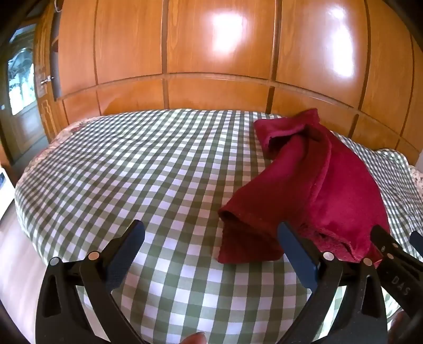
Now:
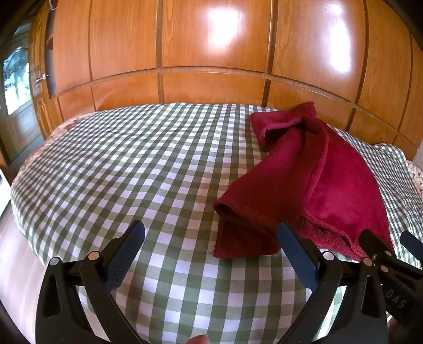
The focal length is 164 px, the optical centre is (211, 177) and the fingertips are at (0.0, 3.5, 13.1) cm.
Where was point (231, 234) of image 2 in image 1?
[235, 240]
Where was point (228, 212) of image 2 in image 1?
[233, 219]
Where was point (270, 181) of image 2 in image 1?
[274, 189]
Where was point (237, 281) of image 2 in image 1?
[240, 286]
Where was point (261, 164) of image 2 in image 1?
[264, 172]
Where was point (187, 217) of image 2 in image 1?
[193, 223]
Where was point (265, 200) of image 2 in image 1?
[269, 208]
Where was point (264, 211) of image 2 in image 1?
[267, 218]
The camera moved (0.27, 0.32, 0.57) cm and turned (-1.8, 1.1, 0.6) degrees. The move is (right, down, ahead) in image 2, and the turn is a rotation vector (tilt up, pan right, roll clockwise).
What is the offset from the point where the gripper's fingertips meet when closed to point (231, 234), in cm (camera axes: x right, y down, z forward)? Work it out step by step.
In image 1: (235, 240)
Lens distortion: small
Without the rotation = (235, 240) rotated by (1.8, -1.1, -0.6) degrees = (232, 234)
Parallax in x = 232 − 231 = 1 px, too small to triangulate
Estimated depth ≈ 16.3 cm
Right of the camera ≈ 2.1 cm
Down from the camera ≈ 5.9 cm
From the fingertips = (right, down, depth) − fingertips = (2.1, 5.9, 16.3) − (0.0, 3.5, 13.1) = (2.1, 2.4, 3.2) cm
Is that point where the fingertips would close? no
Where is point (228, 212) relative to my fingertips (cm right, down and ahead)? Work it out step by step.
In image 1: (233, 219)
Lens distortion: small
Without the rotation = (233, 219) rotated by (1.8, -1.1, -0.6) degrees = (230, 213)
Parallax in x = 230 − 228 = 2 px, too small to triangulate
Estimated depth ≈ 17.3 cm
Right of the camera ≈ 1.9 cm
Down from the camera ≈ 3.8 cm
From the fingertips = (right, down, depth) − fingertips = (1.9, 3.8, 17.3) − (0.0, 3.5, 13.1) = (1.9, 0.3, 4.2) cm
Is that point where the fingertips would close? no
